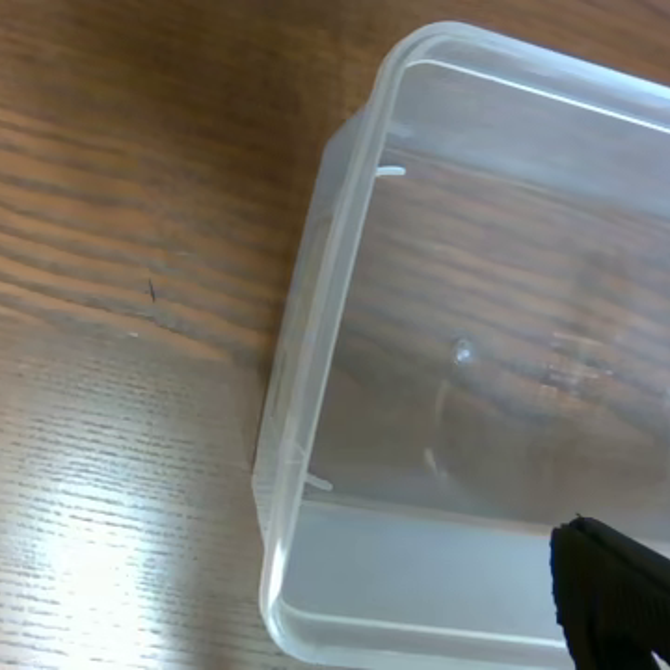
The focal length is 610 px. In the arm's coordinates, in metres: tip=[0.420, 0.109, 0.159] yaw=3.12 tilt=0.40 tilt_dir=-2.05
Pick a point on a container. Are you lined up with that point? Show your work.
Container: at (561, 341)
Where the gripper would land: (186, 374)
Error right in the image ≈ 0.179 m
Error up in the image ≈ 0.013 m
Image right, in the arm's axes = (cos(yaw), sin(yaw)) = (cos(3.12), sin(3.12)) = (-1.000, 0.022)
Image up, in the arm's axes = (-sin(yaw), cos(yaw)) = (-0.022, -1.000)
Move = error right × image right + error up × image up = 0.179 × (-1.000, 0.022) + 0.013 × (-0.022, -1.000) = (-0.179, -0.009) m
Target = tip + move = (0.420, 0.109) + (-0.179, -0.009) = (0.241, 0.100) m
Distance to move = √((-0.179)² + (-0.009)²) = 0.179 m
Lined up (within 0.02 m)? 0.179 ≥ 0.02, so no
